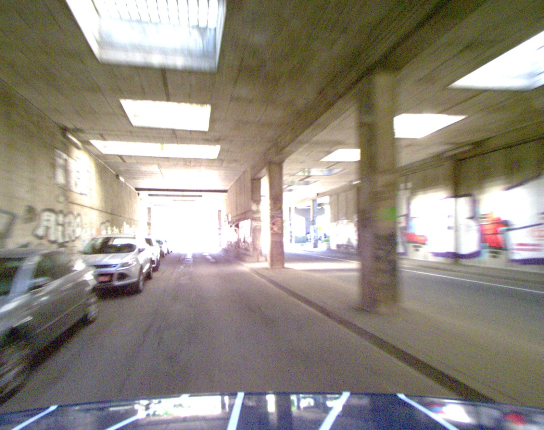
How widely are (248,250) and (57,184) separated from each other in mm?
9692

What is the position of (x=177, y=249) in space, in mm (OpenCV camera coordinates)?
(-10437, 3756, 32642)

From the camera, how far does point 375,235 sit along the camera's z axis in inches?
214

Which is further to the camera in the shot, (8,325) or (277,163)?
(277,163)

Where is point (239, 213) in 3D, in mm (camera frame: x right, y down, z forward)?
(-2250, -56, 19937)

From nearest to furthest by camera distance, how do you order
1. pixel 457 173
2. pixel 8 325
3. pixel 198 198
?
pixel 8 325
pixel 457 173
pixel 198 198

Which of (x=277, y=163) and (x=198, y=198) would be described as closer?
(x=277, y=163)

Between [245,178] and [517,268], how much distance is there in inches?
488

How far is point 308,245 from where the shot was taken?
33.1m

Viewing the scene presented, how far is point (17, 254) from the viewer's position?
6774mm

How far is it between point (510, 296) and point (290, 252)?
18.8m

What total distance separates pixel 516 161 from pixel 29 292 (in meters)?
14.7

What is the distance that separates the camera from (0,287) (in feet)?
15.1

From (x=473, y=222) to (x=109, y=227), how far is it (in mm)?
16543

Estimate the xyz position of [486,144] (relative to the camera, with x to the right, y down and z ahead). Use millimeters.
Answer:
(8062, -2650, 13070)

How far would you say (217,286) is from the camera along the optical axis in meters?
9.59

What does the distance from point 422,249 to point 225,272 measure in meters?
10.2

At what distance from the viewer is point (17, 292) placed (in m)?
3.93

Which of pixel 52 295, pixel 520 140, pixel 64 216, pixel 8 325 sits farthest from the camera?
pixel 520 140

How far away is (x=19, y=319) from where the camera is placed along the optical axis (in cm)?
298

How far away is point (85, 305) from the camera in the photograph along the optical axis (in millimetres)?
5067

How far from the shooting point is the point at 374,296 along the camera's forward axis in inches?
212

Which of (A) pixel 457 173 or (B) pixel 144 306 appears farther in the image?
(A) pixel 457 173
